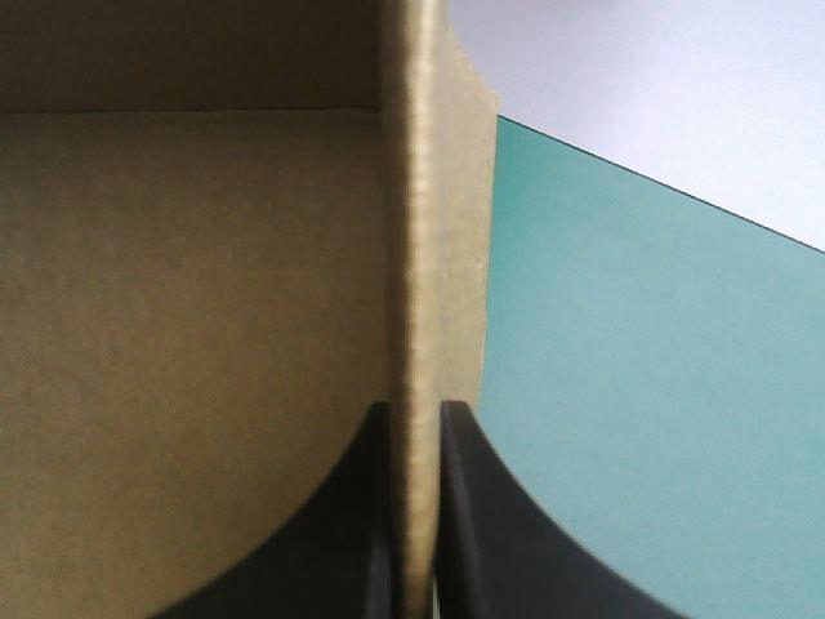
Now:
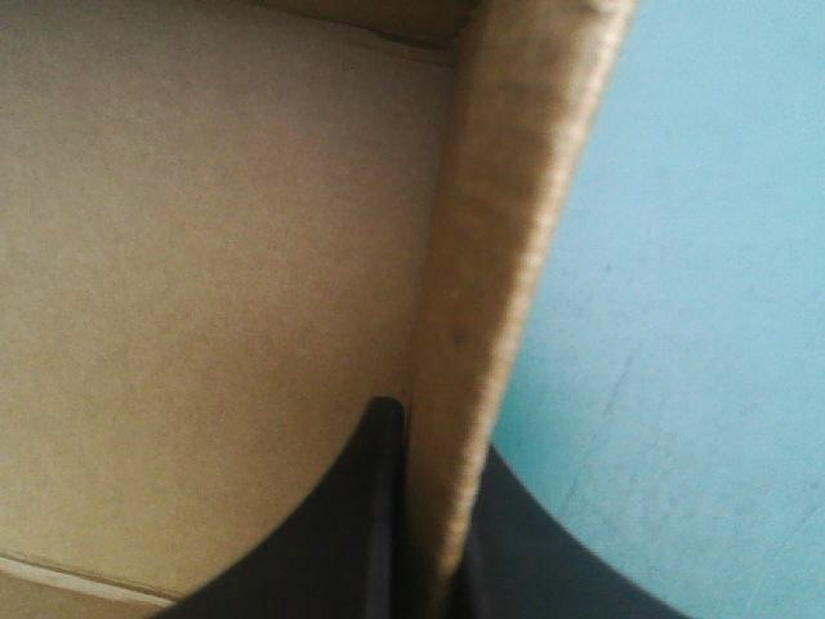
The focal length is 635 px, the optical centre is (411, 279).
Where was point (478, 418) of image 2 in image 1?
moved
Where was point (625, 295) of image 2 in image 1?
hidden
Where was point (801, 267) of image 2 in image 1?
[686, 536]
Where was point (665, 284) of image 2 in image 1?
[588, 531]
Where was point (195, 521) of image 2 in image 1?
out of view
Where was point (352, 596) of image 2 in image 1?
on the gripper
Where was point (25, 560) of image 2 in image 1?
out of view
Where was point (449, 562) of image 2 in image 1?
on the gripper
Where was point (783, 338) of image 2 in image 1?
[671, 591]
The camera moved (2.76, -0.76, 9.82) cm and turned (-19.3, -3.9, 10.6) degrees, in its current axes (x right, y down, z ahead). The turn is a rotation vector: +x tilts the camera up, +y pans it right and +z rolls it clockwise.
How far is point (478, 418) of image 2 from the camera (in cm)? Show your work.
Match in image 1: it moved, so can't triangulate
Estimated depth ≈ 7.6 cm
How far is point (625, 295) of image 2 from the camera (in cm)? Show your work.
Match in image 1: hidden, so can't triangulate
Estimated depth ≈ 26.4 cm
